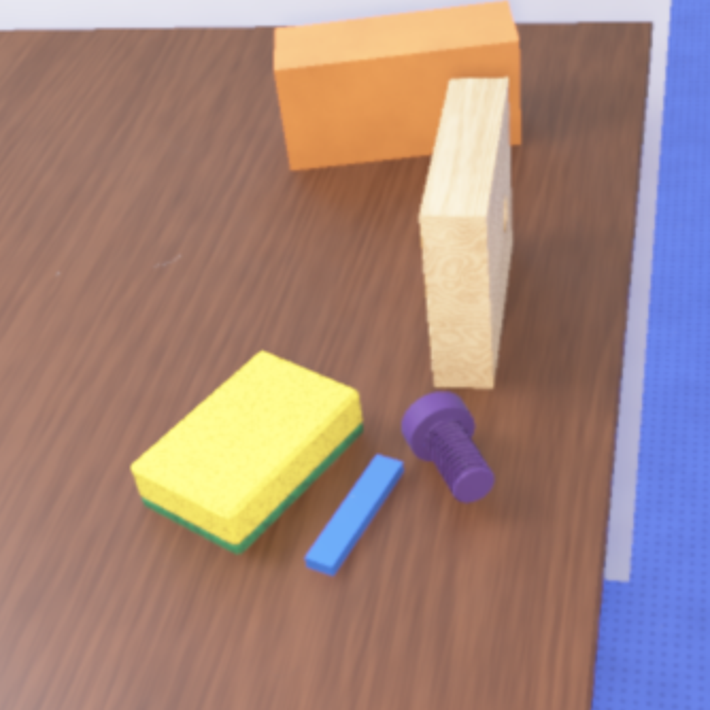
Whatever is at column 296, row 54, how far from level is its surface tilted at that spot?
0°
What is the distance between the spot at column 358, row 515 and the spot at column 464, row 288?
11 cm
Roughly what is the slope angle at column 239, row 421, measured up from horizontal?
0°
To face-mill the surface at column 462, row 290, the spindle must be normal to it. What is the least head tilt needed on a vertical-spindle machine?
90°
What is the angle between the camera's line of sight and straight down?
51°
